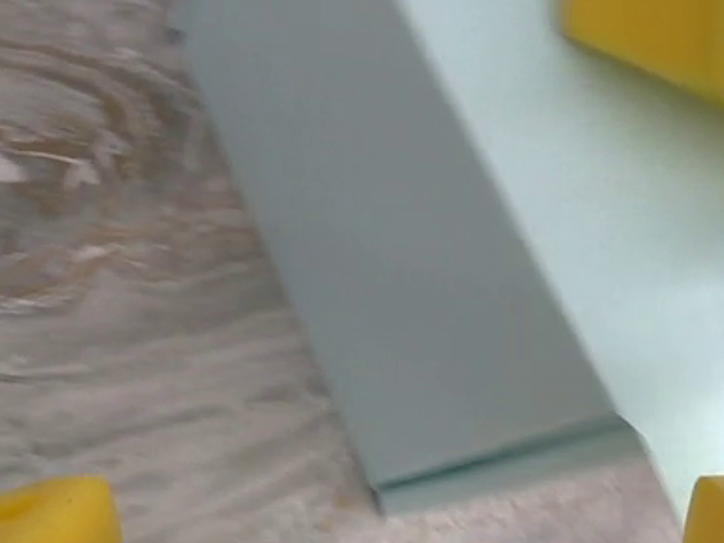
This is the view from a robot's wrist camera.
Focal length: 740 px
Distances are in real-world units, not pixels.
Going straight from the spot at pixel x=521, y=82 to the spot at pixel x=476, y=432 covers 7 centimetres.
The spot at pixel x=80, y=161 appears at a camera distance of 20 centimetres.
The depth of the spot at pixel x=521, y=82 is 12 centimetres.
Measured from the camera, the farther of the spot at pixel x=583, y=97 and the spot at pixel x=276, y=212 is the spot at pixel x=276, y=212.
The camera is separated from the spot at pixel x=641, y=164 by 12 centimetres.
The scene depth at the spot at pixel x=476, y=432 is 15 centimetres.
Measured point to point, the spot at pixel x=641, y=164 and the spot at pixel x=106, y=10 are 17 centimetres apart.
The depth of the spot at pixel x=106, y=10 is 22 centimetres.
